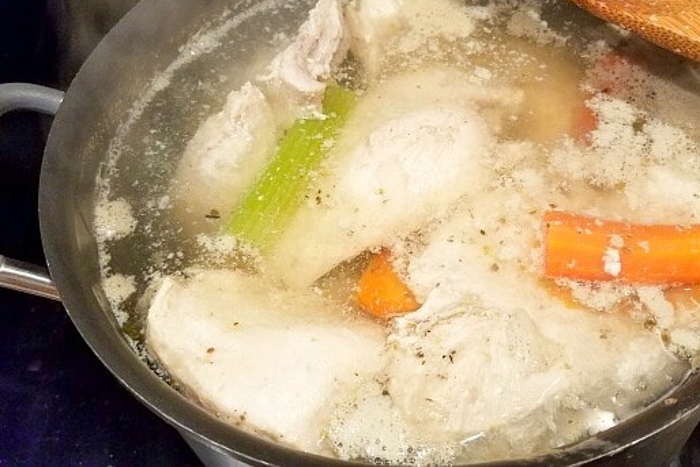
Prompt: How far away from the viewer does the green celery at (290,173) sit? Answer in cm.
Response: 47.1 cm.

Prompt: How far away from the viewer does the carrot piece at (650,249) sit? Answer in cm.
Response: 44.3 cm.

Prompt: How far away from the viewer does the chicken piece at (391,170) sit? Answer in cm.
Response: 46.5 cm.

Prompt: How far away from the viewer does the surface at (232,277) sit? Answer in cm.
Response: 44.6 cm.

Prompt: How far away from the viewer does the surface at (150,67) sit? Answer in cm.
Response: 52.1 cm.

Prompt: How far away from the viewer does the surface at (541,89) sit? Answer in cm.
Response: 50.8 cm.

